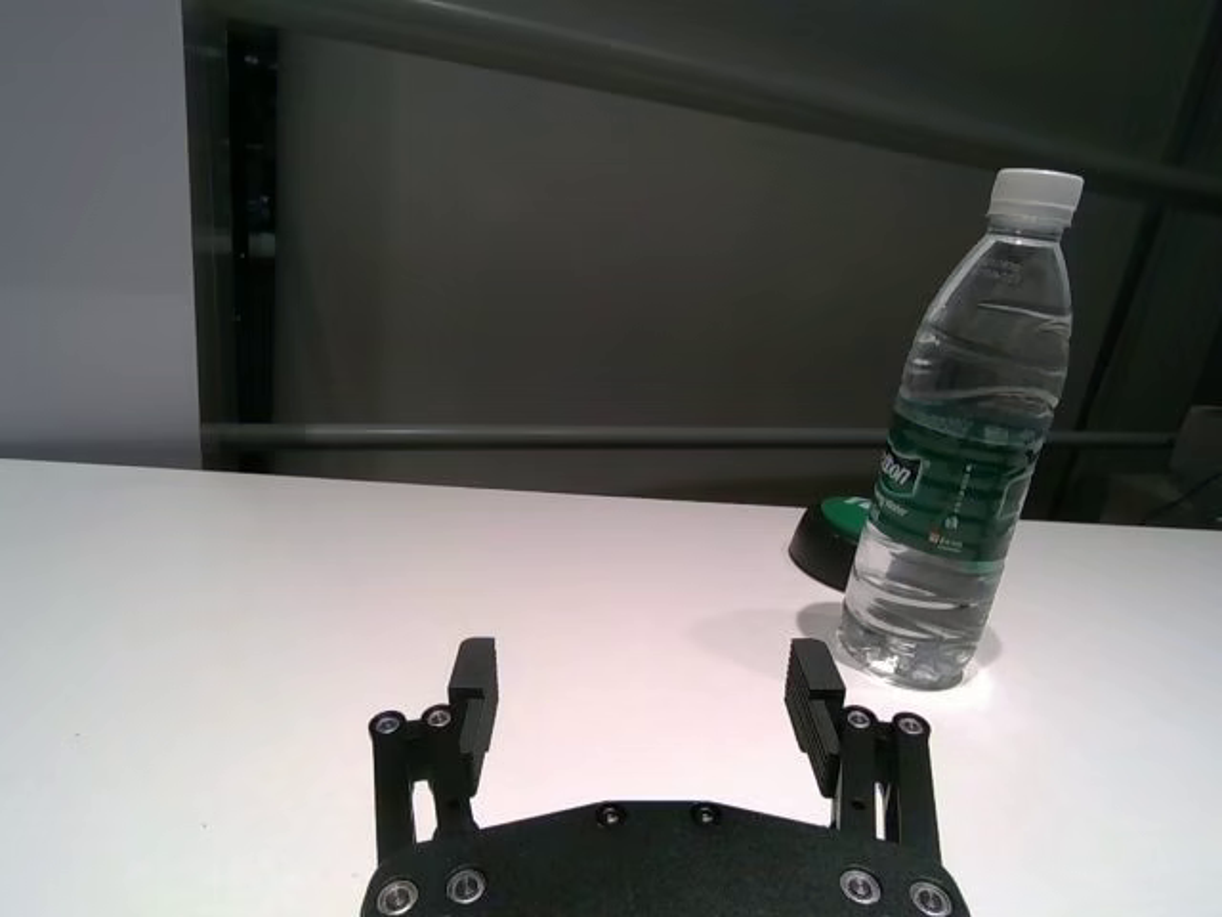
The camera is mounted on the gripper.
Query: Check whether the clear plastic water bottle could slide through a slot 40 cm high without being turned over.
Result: Yes.
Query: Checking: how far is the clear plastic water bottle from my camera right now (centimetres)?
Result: It's about 28.3 cm away.
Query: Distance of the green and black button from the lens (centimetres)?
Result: It's roughly 41.8 cm from the lens.
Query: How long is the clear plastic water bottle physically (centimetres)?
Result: Approximately 21.1 cm.
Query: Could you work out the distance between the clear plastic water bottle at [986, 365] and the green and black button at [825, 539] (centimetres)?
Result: My estimate is 15.8 cm.
